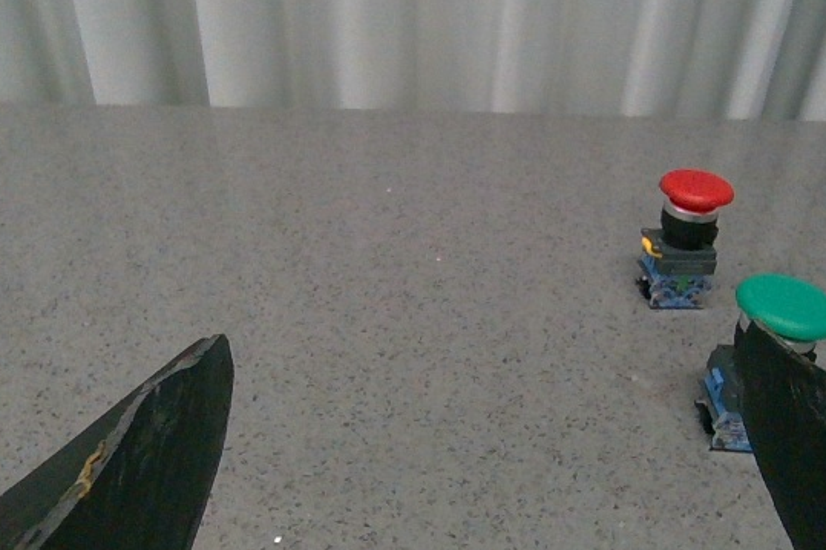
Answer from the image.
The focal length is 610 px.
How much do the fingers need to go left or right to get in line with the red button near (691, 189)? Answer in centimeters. right by 13.8 centimeters
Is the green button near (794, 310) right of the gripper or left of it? right
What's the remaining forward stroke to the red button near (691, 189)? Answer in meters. 0.214 meters
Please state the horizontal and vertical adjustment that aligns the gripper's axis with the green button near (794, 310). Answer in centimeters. right by 14.2 centimeters and down by 8.7 centimeters
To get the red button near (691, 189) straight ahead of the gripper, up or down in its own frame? down
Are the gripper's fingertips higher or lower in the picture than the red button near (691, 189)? lower
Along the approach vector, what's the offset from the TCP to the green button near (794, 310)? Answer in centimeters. 11.5 centimeters
